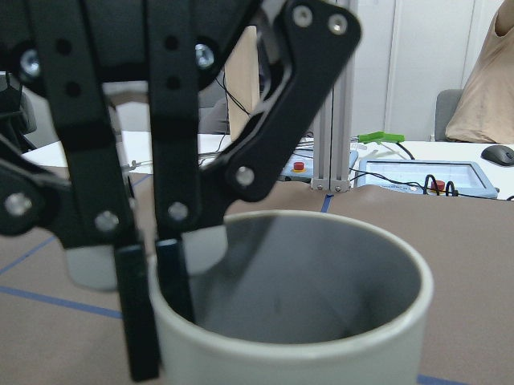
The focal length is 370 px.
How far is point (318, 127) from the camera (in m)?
0.63
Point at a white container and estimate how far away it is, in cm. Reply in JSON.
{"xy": [316, 298], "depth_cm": 15.2}
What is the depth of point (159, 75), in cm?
9.3
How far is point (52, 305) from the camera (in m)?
0.43
